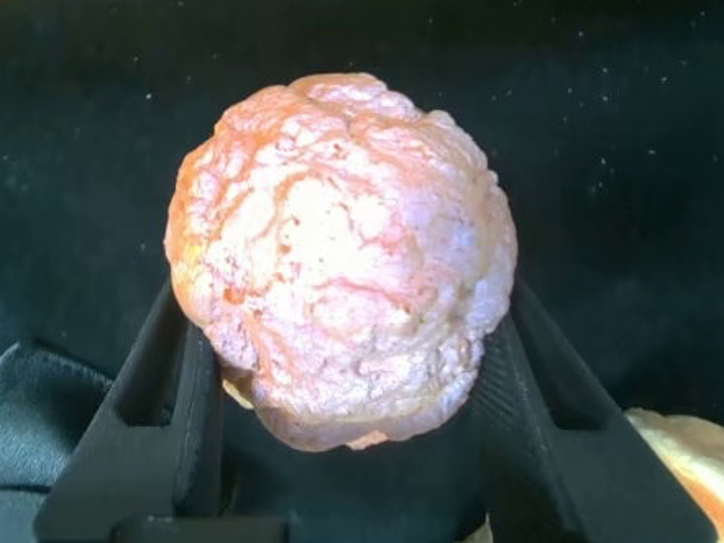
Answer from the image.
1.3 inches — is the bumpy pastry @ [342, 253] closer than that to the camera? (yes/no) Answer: No
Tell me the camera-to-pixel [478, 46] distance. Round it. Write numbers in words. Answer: Five inches
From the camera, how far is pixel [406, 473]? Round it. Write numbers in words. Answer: Six inches
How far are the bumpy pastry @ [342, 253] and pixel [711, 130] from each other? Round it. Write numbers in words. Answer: Four inches
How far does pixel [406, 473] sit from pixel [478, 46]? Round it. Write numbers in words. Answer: Five inches
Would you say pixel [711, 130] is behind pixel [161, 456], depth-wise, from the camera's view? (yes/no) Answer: Yes
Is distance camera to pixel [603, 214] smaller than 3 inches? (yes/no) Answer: No
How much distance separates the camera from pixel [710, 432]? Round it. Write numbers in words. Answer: Six inches
